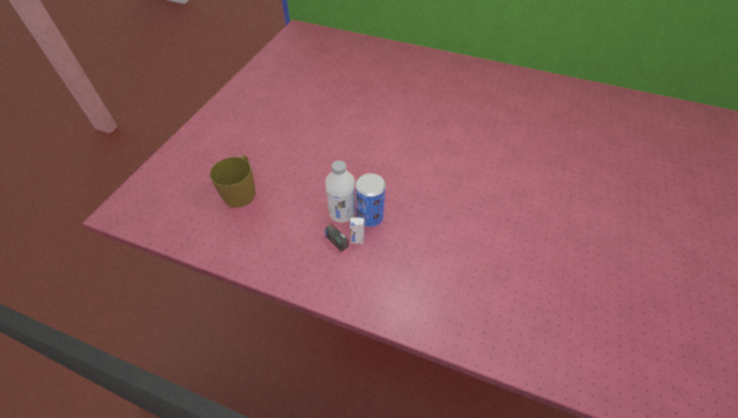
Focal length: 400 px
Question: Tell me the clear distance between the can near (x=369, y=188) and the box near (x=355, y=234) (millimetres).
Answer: 29

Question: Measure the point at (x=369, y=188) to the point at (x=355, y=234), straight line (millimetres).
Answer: 111

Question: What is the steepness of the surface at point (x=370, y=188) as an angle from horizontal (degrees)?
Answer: 1

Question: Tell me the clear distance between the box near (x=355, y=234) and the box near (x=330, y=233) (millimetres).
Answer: 10

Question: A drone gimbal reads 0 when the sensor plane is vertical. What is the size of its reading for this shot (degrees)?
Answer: 51

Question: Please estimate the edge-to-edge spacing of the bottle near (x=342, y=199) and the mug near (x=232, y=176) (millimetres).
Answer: 186

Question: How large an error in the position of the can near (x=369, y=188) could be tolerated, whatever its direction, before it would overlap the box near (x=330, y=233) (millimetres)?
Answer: 61

